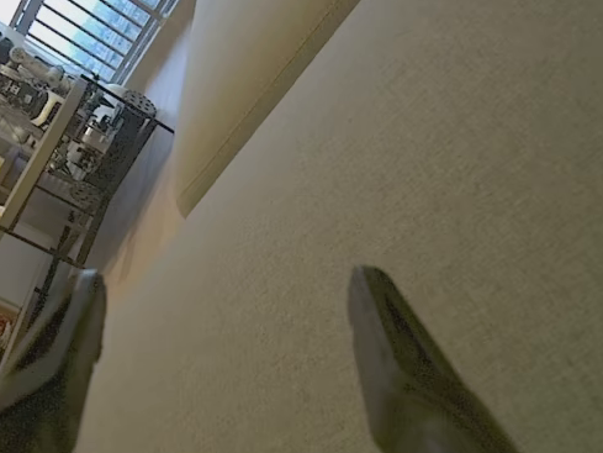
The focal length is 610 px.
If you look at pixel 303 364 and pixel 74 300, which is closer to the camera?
pixel 74 300

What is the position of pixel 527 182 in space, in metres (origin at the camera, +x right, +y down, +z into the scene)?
(0.074, -0.015, 0.215)

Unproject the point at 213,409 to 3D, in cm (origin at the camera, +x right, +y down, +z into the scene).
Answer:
(-4.5, 9.4, 30.9)

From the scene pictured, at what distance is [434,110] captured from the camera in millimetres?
275

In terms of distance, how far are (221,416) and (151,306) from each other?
18.9 cm

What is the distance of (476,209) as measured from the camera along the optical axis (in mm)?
227

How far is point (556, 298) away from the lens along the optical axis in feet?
0.62

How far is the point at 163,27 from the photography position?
404.8 cm

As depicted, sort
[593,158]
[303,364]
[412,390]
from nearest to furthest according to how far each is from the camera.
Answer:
1. [412,390]
2. [593,158]
3. [303,364]

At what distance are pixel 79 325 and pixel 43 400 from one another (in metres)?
0.02

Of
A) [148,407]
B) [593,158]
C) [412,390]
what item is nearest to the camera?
[412,390]

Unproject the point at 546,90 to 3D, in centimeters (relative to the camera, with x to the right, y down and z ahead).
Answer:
(8.5, -4.7, 22.7)

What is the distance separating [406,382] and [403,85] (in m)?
0.24

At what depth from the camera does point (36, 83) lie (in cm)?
296.2

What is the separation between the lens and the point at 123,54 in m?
4.26

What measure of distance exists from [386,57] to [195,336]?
0.19 meters

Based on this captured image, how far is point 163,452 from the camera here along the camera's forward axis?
33.2cm

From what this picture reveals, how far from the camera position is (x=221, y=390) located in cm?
31.2

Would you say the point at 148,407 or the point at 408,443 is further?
the point at 148,407

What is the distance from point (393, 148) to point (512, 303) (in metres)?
0.11

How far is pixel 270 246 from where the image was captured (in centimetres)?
34.1

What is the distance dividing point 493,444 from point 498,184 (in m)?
0.16

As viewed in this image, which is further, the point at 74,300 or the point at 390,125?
the point at 390,125
